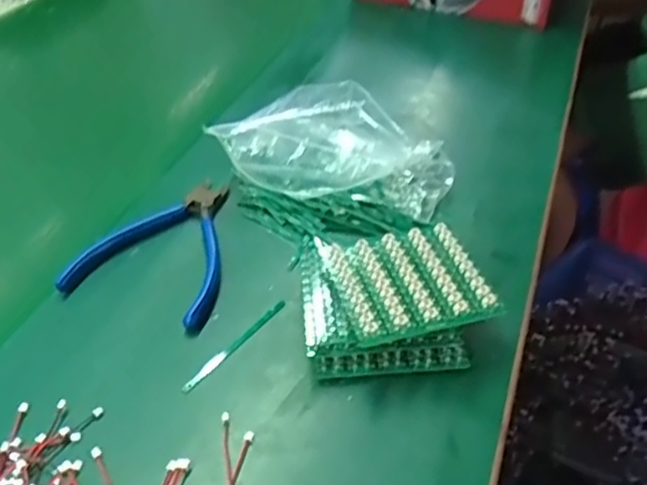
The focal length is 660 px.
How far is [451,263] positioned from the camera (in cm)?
40.0

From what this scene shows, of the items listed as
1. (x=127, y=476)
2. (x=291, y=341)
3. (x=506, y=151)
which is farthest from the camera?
(x=506, y=151)

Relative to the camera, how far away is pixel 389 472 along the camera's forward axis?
1.096 ft

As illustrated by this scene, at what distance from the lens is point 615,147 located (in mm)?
1027

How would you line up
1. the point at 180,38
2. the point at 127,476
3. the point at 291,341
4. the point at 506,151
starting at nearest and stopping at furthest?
the point at 127,476, the point at 291,341, the point at 506,151, the point at 180,38

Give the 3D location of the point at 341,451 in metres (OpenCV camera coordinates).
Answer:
(0.009, 0.109, 0.343)

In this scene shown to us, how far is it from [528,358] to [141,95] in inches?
31.20

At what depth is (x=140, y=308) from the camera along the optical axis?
43.0cm

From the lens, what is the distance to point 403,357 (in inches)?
14.89

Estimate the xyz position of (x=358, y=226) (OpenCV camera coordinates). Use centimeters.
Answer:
(2.5, -1.2, 47.9)

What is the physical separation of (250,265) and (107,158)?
2.706 ft

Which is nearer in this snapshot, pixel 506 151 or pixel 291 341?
pixel 291 341

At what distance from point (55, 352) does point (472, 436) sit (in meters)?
0.250

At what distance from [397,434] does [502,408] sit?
0.200 ft

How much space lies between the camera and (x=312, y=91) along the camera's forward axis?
0.512 m

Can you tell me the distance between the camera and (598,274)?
3.309 ft

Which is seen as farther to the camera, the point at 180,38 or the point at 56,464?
the point at 180,38

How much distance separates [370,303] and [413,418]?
66 millimetres

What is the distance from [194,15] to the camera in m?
1.479

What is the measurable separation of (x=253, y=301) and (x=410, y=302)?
11.3cm

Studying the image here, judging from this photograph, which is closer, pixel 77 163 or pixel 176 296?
pixel 176 296

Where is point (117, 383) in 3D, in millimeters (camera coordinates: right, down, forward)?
(-119, 82, 381)

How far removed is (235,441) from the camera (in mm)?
348
